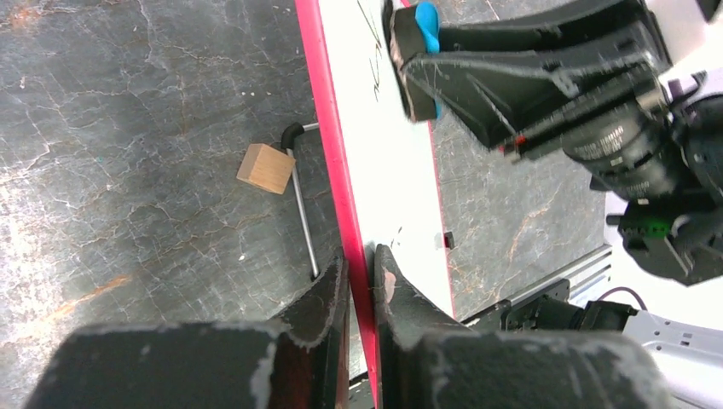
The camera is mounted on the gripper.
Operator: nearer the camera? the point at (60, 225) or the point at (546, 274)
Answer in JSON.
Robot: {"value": "point at (60, 225)"}
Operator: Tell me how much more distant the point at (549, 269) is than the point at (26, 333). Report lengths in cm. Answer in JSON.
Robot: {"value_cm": 39.9}
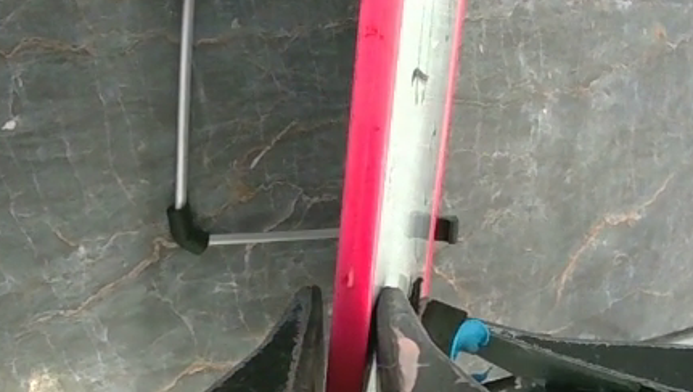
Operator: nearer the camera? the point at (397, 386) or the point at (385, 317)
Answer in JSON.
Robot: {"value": "point at (397, 386)"}
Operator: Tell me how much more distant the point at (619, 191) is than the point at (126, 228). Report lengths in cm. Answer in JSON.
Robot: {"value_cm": 25.4}
